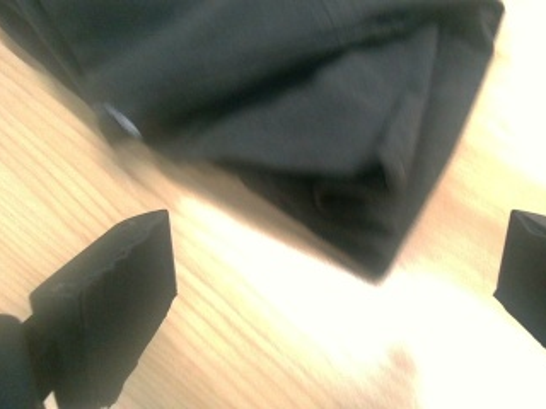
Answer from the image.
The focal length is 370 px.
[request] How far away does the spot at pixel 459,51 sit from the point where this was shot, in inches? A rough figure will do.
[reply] It's 8in away.
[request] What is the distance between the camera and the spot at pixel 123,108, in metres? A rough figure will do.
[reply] Its depth is about 0.18m.
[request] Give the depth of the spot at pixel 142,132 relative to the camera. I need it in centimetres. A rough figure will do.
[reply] The depth is 19cm.
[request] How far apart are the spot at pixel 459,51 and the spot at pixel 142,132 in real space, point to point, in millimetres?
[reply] 177mm or so.
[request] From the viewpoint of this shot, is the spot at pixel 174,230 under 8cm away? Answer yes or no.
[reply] No
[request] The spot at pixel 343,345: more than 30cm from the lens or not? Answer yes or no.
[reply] No
